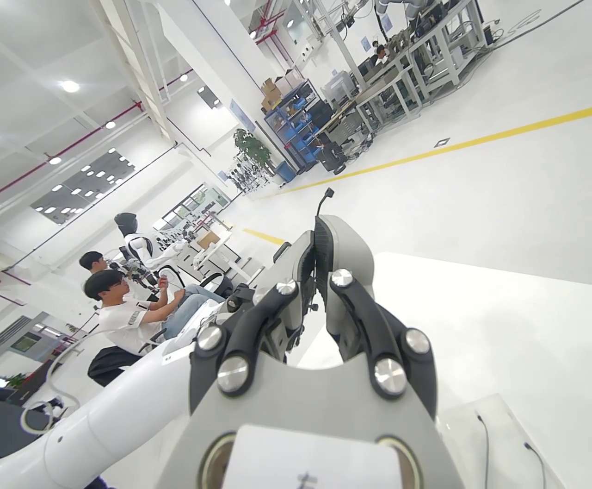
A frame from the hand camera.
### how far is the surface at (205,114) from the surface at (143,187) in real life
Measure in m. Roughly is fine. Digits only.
2.7

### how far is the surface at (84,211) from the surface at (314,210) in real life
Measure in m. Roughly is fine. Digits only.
5.9

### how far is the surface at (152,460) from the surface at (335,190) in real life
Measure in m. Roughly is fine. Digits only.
3.2

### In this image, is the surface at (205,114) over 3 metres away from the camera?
yes

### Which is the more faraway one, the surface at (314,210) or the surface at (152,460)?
surface at (314,210)

